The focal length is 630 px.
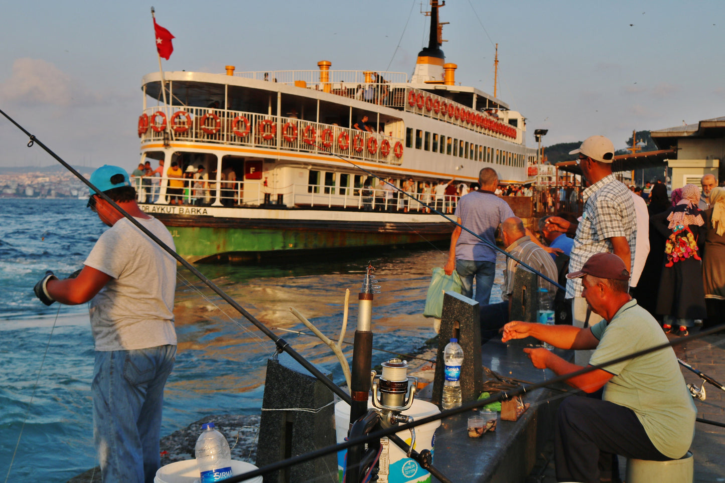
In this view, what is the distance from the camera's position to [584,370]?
1.80 meters

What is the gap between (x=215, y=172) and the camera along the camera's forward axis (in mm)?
18312

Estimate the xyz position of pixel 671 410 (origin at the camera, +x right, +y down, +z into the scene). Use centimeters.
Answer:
(138, 76, 285)

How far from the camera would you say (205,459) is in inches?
104

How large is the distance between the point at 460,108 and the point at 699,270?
21.9m

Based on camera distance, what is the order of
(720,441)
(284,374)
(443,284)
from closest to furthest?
(284,374) < (720,441) < (443,284)

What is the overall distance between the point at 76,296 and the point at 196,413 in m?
3.35

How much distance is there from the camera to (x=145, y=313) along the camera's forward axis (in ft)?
9.88

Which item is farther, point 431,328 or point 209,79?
point 209,79

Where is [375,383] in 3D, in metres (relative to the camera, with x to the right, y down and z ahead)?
(0.05, 0.49, 2.20)

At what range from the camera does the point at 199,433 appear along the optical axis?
457 cm

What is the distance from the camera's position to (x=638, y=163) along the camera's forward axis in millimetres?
27219

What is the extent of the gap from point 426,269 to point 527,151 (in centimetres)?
2366

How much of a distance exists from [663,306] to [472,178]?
21.9 metres

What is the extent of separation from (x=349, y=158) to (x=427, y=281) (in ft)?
21.1

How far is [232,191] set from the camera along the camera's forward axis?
62.5 ft

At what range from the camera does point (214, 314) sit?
1081 cm

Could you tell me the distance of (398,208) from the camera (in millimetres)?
20609

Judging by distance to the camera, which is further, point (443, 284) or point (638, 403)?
point (443, 284)

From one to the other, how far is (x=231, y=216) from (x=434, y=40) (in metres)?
21.8

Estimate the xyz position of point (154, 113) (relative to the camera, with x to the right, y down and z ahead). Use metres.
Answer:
(-5.52, -3.39, 16.83)

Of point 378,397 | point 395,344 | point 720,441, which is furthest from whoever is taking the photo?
point 395,344
